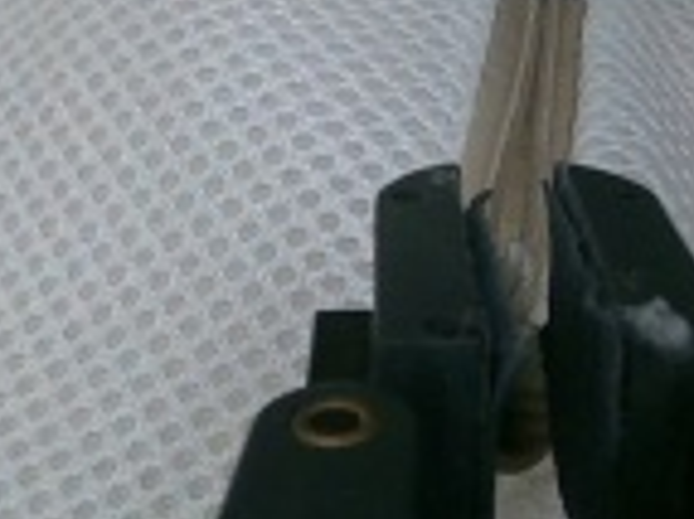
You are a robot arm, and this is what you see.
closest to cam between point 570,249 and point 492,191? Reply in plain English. Checking point 570,249 against point 492,191, the one with less depth is point 570,249.
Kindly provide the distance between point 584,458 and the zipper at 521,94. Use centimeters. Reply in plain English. The distance separating point 584,458 and the zipper at 521,94 is roughly 8 cm.
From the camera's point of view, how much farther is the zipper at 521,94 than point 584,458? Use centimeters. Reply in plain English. Relative to the camera, the zipper at 521,94 is deeper than point 584,458 by 7 cm.
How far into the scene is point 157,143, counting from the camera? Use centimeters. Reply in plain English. Point 157,143 is at a depth of 16 cm.
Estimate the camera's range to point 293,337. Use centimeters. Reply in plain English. In camera coordinates, point 293,337 has a depth of 14 cm.
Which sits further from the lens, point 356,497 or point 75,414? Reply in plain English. Of point 75,414 and point 356,497, the more distant from the viewpoint is point 75,414.
